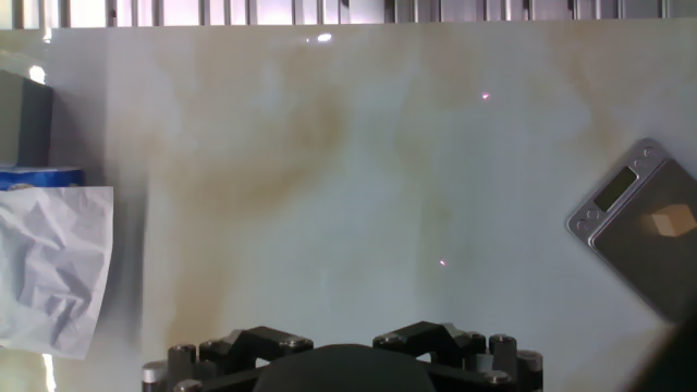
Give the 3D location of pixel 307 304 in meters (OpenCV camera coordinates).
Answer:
(-0.038, 0.097, 0.422)

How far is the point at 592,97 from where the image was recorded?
0.428 metres

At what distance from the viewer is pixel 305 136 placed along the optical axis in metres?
0.422

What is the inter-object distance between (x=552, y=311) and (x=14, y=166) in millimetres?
453

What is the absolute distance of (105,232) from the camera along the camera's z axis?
39.1cm

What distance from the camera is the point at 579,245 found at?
1.401 feet

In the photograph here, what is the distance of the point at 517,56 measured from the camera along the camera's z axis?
0.427m

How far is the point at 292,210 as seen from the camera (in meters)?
0.422

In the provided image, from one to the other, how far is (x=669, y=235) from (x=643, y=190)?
44 millimetres

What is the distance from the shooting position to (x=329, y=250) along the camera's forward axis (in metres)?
0.422

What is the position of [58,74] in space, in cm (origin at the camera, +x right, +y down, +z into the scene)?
(-24.7, -9.9, 41.7)

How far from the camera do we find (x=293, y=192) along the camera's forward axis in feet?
1.383

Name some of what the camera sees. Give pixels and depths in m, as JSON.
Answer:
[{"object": "scale", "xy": [630, 242], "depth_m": 0.414}]

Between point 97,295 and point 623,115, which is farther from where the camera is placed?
point 623,115

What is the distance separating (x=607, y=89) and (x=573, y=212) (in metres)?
0.111

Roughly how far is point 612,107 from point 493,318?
210 millimetres

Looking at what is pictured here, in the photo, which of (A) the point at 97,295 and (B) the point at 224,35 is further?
(B) the point at 224,35
